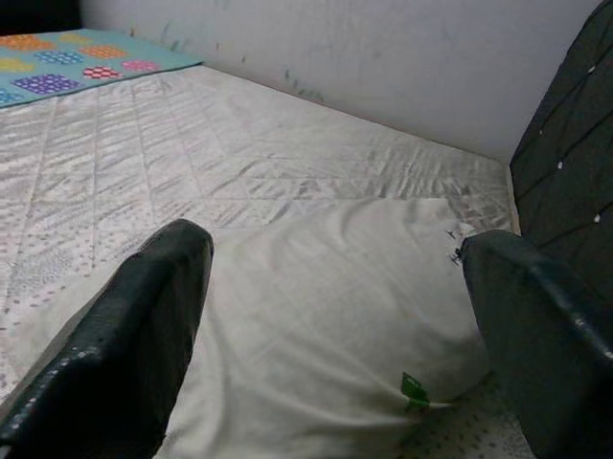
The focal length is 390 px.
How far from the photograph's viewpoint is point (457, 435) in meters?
0.454

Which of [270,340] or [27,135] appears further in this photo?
[27,135]

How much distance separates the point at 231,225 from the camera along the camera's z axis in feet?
2.291

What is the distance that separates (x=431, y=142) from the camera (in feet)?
4.067

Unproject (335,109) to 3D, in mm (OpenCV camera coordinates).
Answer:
(102, -412, 1378)

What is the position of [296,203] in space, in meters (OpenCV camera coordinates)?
(-0.020, -0.048, 0.803)

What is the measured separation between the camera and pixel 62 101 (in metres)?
0.988

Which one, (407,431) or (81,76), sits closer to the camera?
(407,431)

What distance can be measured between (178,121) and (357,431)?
90.4cm

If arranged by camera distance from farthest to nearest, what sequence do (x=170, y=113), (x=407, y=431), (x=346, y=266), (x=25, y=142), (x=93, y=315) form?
(x=170, y=113), (x=25, y=142), (x=346, y=266), (x=407, y=431), (x=93, y=315)

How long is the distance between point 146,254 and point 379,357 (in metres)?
0.313

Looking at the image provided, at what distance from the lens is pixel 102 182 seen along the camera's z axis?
73.0 centimetres

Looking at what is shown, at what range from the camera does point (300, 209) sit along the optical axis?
0.786 meters

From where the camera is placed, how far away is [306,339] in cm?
33.8

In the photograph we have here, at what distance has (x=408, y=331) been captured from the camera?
37.9 cm

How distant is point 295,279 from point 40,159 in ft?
2.128

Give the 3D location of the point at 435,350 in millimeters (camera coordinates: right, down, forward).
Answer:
(126, 121, 385)

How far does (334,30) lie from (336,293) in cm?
113.0

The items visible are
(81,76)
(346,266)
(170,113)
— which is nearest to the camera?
(346,266)

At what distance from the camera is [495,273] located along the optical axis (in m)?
0.088

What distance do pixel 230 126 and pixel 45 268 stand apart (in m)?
0.629

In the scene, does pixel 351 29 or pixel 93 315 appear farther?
pixel 351 29

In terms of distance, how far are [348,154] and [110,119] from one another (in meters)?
0.599
